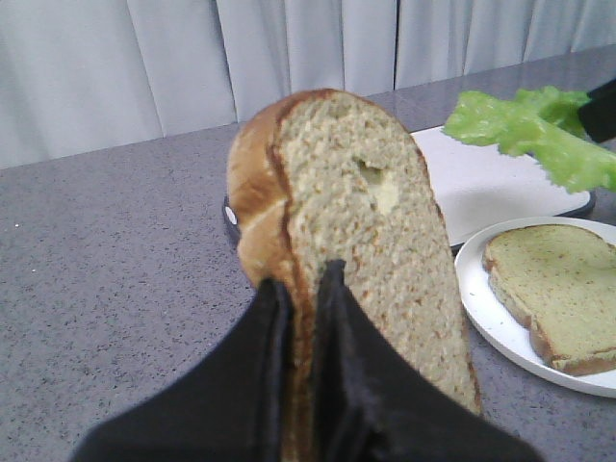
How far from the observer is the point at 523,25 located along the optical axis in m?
0.845

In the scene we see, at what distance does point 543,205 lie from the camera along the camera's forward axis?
0.467 metres

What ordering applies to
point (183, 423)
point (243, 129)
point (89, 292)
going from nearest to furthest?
point (183, 423) → point (243, 129) → point (89, 292)

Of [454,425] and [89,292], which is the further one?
[89,292]

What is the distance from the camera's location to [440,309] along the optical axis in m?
0.164

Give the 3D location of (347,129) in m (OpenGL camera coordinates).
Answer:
(0.012, 0.025, -0.149)

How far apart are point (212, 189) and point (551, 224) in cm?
36.2

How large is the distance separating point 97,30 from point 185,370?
485 mm

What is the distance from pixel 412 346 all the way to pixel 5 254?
477mm

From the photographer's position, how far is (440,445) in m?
0.060

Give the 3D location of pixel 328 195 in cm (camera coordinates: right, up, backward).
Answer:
(0.6, 0.4, -13.2)

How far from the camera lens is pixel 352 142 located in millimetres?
149

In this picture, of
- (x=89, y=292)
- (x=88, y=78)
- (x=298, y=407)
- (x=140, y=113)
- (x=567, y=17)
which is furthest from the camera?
(x=567, y=17)

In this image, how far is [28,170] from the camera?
2.137 feet

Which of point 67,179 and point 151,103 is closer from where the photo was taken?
point 67,179

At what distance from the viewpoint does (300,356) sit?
0.113 meters

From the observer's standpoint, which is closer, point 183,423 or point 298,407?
point 183,423

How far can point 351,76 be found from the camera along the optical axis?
0.779 meters

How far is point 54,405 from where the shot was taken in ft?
1.061

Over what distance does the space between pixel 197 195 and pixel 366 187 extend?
432 millimetres

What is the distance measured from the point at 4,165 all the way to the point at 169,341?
0.464 metres

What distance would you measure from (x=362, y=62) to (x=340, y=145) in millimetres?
671

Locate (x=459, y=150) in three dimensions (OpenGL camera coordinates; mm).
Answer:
(186, 73, -584)
